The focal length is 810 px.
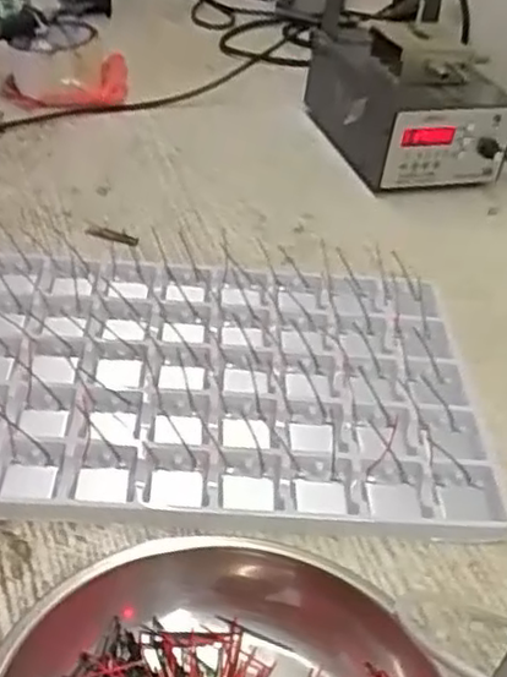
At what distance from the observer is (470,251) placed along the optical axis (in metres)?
0.639

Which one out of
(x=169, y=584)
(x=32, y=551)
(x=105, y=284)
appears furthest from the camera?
(x=105, y=284)

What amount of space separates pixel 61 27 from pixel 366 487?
0.587m

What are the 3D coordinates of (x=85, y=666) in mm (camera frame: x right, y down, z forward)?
(-72, 140, 324)

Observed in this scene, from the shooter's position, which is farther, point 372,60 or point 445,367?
point 372,60

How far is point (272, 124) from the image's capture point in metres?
0.815

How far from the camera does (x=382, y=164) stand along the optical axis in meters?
0.711

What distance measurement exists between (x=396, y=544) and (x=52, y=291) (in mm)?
281

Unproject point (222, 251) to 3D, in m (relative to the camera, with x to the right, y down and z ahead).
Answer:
(-0.023, -0.058, 0.589)

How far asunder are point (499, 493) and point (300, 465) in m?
0.108

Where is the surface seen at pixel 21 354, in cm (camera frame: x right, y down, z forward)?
(-14.1, 1.0, 48.9)

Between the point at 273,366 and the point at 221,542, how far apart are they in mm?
161

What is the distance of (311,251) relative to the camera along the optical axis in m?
0.622

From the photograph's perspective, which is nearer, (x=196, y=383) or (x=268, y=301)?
(x=196, y=383)

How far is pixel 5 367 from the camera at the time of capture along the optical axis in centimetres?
48.6

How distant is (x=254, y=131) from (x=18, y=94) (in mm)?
220

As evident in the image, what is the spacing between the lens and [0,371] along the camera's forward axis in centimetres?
48.6

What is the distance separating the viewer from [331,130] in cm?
78.3

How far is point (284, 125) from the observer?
816 mm

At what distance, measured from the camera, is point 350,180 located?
73.0 cm

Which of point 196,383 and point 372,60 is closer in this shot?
point 196,383

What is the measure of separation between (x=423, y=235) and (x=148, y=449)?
12.48 inches

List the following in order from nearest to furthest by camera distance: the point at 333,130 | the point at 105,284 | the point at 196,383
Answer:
1. the point at 196,383
2. the point at 105,284
3. the point at 333,130
